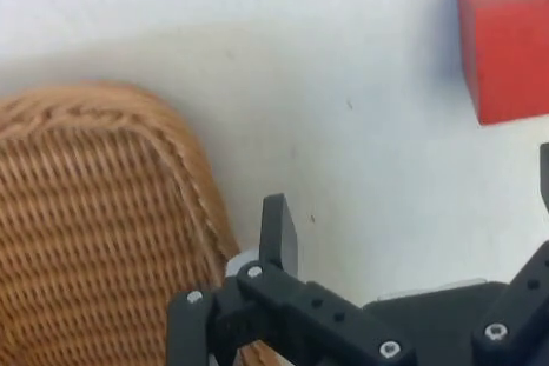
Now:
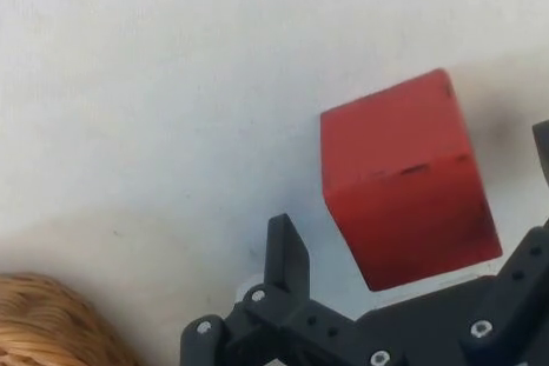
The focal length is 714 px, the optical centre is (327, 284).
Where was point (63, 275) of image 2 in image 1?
[165, 94]
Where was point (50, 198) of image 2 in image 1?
[182, 6]
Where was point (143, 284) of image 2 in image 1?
[238, 117]
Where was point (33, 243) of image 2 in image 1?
[149, 52]
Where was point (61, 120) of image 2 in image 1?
out of view
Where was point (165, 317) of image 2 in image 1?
[247, 158]
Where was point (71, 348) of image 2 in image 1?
[190, 141]
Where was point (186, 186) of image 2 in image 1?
[312, 17]
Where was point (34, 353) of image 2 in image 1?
[167, 129]
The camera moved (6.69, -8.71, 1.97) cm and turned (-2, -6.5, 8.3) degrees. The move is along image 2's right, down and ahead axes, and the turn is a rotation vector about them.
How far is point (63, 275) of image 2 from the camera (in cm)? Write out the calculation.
Match in image 1: (165, 94)
Lens distortion: small
With the camera's turn undone = (165, 94) rotated by (2, 6.5, -8.3) degrees = (220, 91)
Disparity in y = 91 - 275 = -184 px
Pixels from centre = 91 - 284 = -193 px
Depth = (focal length * move down - pixels from centre * move ahead) / disparity = (714 * (-8.71) - (-193) * 1.97) / (-184) = (-6218.94 - (-380.21)) / (-184) = -5838.73 / (-184) = 31.7 cm
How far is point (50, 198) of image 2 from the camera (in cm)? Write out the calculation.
Match in image 1: (182, 6)
Lens distortion: small
With the camera's turn undone = (182, 6) rotated by (2, 6.5, -8.3) degrees = (223, 1)
Disparity in y = 1 - 198 = -197 px
Pixels from centre = 1 - 284 = -283 px
Depth = (focal length * move down - pixels from centre * move ahead) / disparity = (714 * (-8.71) - (-283) * 1.97) / (-197) = (-6218.94 - (-557.51)) / (-197) = -5661.43 / (-197) = 28.7 cm
